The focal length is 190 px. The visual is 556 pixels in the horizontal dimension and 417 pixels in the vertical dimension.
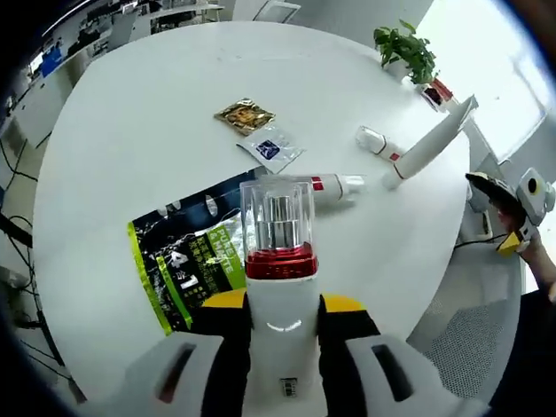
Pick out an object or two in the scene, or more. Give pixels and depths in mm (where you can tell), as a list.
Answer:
- silver bottle (280,232): 87 mm
- dark label (270,148): 220 mm
- pump bottle (278,263): 85 mm
- round white table (116,147)

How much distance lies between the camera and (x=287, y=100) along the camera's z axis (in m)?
0.275

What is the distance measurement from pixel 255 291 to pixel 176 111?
0.861ft

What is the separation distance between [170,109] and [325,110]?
0.255 meters

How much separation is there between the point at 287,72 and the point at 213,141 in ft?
0.864

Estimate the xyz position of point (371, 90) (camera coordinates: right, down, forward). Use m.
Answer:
(0.263, -0.334, 0.407)

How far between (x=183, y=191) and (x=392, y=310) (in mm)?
275

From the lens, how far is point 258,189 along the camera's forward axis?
88 millimetres

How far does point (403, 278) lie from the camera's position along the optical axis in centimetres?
19.2

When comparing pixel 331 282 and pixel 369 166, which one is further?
pixel 369 166

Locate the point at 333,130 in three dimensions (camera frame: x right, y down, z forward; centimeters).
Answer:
(8.7, -12.2, 26.8)

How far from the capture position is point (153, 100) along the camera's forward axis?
0.218 m

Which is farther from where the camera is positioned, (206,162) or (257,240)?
(206,162)

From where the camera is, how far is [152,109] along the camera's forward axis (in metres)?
0.210

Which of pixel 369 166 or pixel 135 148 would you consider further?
pixel 369 166

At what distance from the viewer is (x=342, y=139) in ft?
0.866

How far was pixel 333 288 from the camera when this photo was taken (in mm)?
170

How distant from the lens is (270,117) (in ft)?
0.802
